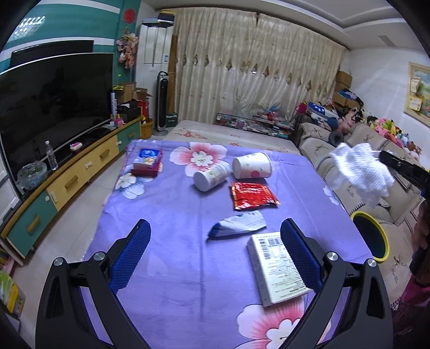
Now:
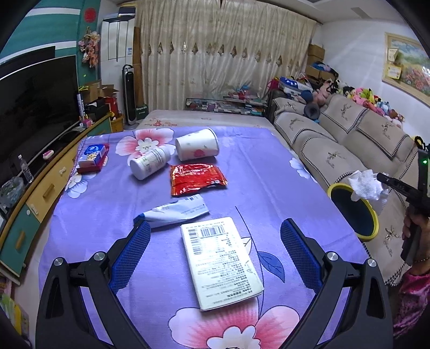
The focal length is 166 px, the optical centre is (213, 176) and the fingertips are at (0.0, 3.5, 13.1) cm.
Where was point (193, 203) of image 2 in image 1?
[254, 217]
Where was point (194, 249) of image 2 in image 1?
[264, 254]
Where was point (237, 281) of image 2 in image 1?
[296, 280]
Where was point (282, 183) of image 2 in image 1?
[318, 207]
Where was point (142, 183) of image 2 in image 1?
[204, 194]
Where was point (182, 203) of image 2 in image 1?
[246, 216]
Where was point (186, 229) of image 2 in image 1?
[257, 238]
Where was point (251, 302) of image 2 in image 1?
[299, 299]
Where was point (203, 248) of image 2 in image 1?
[271, 254]
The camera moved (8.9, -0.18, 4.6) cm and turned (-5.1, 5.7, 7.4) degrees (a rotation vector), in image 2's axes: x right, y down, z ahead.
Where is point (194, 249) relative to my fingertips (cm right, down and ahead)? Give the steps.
Match in image 1: (264, 254)
Lens distortion: too large to triangulate
Depth by eye ~ 18.5 cm
Right of the camera ~ -2.3 cm
Down from the camera ~ 8.7 cm
Offset = (right, down, depth) - fingertips = (-2.3, 8.7, 18.5) - (0.0, 3.5, 13.1) = (-2.3, 5.2, 5.4) cm
If I closed now, would that point be between the fingertips? no
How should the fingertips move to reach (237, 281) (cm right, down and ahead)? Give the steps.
Match in image 1: (296, 280)
Lens distortion: too large to triangulate
Depth by eye ~ 15.7 cm
Right of the camera ~ 2.6 cm
Down from the camera ~ 11.7 cm
Offset = (right, down, depth) - fingertips = (2.6, 11.7, 15.7) - (0.0, 3.5, 13.1) = (2.6, 8.2, 2.6) cm
If I closed now, would that point be between the fingertips? no
